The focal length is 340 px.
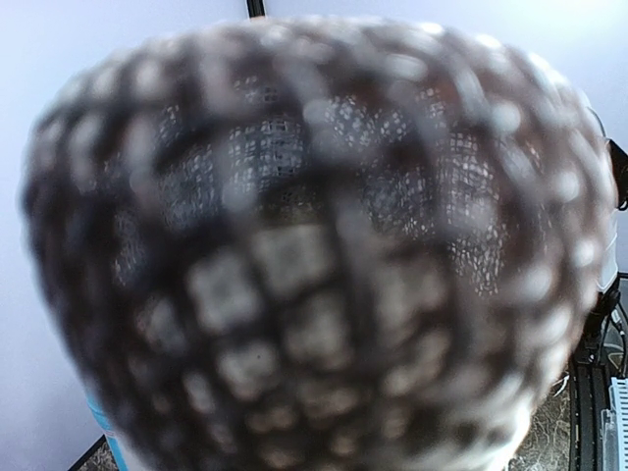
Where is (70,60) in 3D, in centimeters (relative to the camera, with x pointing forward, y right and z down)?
(38.5, -36.6, -27.5)

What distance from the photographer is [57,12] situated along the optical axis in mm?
337

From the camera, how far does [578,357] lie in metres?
0.432

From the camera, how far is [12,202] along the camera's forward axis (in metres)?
0.347

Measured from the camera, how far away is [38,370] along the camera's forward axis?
1.257 feet

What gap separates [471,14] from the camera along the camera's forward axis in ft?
1.702

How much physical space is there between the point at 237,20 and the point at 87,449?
0.983 meters

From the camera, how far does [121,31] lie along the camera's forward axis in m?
0.449

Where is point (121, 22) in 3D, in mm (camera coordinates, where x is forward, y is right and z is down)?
(442, -321, -373)

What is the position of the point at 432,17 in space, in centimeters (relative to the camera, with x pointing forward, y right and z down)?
(56.2, 26.3, -45.5)

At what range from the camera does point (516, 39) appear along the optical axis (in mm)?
500

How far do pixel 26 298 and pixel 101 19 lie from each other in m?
0.461

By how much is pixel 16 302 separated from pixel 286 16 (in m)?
0.818

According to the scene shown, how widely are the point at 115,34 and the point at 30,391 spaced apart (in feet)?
1.974

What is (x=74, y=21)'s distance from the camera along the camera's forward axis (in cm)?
36.7

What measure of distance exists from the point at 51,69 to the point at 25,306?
35.6cm

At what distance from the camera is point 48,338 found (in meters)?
0.404
